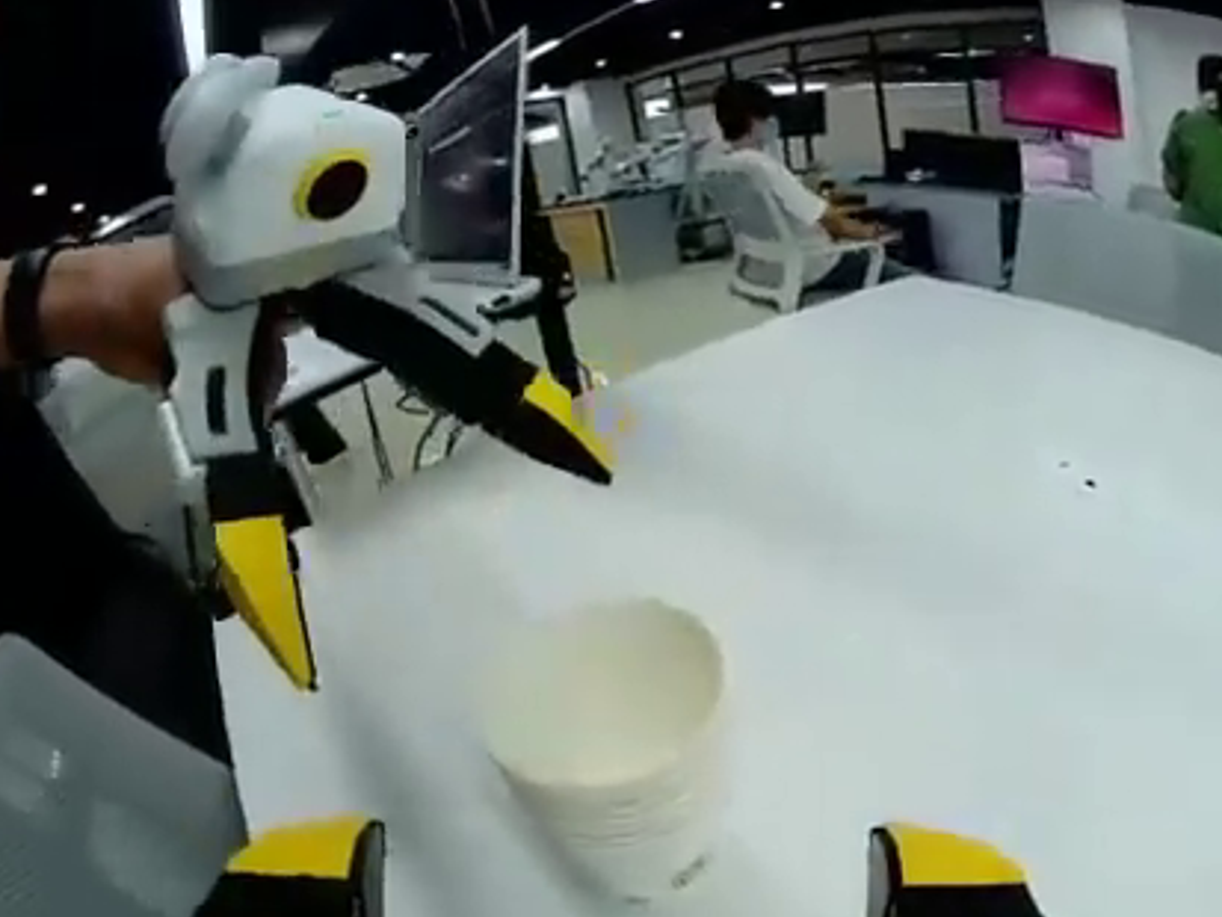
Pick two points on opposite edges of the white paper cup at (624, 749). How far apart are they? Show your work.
Real size ≈ 6.4 cm
Edge pixels: (489, 749), (723, 749)
Size in pixels = 723 − 489 = 234 px
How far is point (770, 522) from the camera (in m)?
0.423
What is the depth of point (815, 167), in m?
4.450
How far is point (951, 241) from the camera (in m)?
3.295
